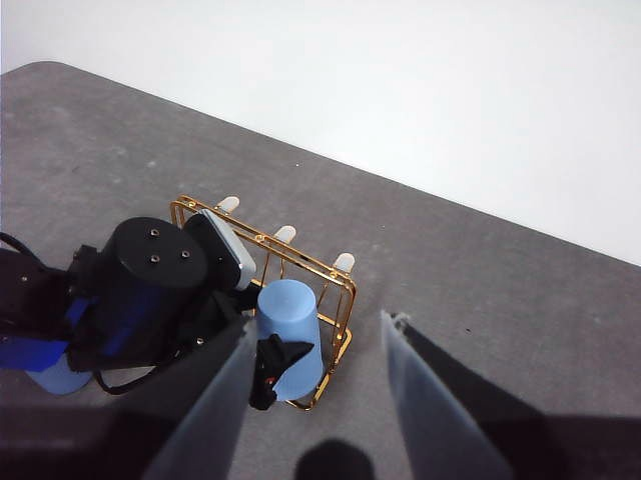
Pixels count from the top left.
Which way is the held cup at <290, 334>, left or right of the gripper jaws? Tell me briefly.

For the held cup at <290, 334>, it's left.

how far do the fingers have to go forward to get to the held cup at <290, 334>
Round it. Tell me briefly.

That'd be 7 inches.

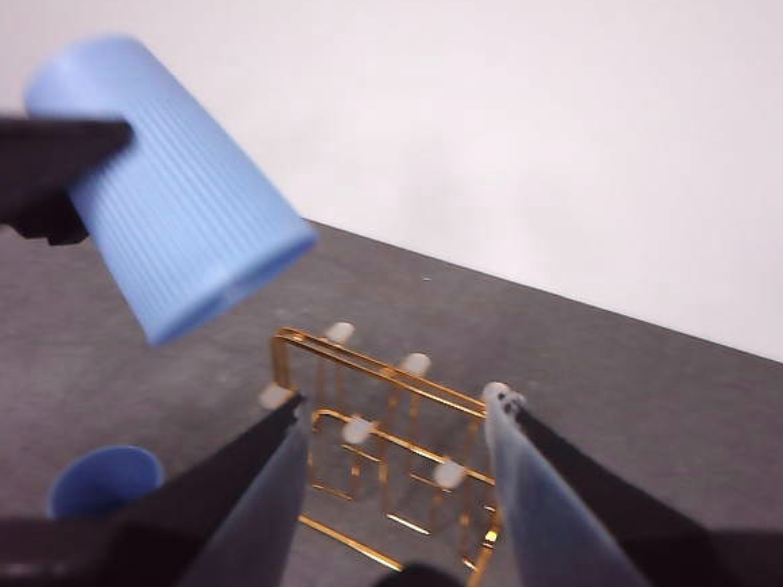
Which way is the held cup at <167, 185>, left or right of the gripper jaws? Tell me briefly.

For the held cup at <167, 185>, it's left.

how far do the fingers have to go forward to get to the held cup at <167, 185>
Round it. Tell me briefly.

That'd be 5 inches.

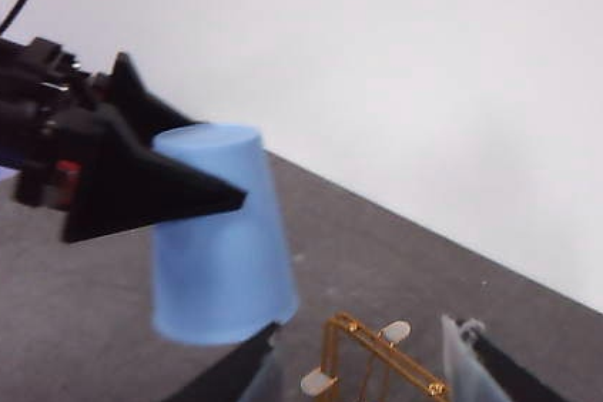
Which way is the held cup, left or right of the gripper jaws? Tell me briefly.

For the held cup, it's left.

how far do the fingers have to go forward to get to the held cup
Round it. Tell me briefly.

That'd be 8 inches.

